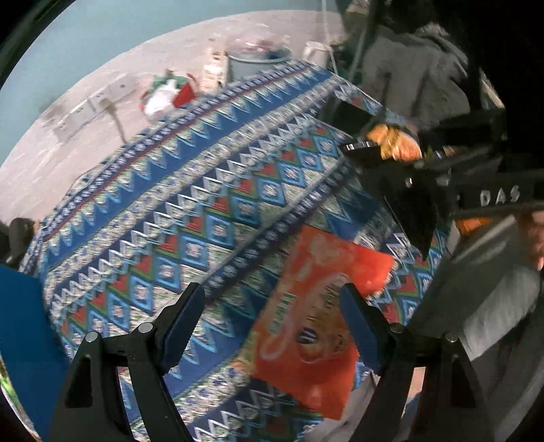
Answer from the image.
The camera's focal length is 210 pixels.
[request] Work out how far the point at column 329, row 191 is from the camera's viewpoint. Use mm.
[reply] I'd estimate 237 mm.
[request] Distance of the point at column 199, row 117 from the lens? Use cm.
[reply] Looks like 25.2 cm.
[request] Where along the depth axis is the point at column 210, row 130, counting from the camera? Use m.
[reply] Looks like 0.253 m.
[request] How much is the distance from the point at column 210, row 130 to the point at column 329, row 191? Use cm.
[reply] The distance is about 17.6 cm.
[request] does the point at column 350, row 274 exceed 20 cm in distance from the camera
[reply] No
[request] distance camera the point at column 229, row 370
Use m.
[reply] Its depth is about 0.153 m.
